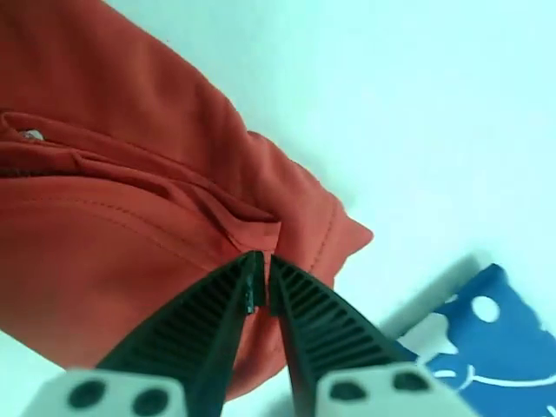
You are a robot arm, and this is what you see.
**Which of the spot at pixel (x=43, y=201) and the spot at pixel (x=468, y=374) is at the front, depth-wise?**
The spot at pixel (x=43, y=201), I think.

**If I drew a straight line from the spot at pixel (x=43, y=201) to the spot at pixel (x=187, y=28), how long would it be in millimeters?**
Estimated: 78 mm.

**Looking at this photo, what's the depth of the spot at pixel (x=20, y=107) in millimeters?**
The spot at pixel (x=20, y=107) sits about 135 mm away.

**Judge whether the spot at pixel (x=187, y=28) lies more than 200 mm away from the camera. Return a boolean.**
False

